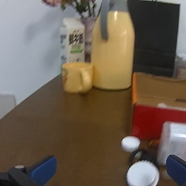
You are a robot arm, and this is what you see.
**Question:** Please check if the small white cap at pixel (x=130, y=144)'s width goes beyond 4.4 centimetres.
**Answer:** no

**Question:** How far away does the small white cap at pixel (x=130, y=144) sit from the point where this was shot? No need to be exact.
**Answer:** approximately 29 centimetres

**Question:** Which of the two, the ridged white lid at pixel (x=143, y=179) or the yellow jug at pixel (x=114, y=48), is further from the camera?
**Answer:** the yellow jug

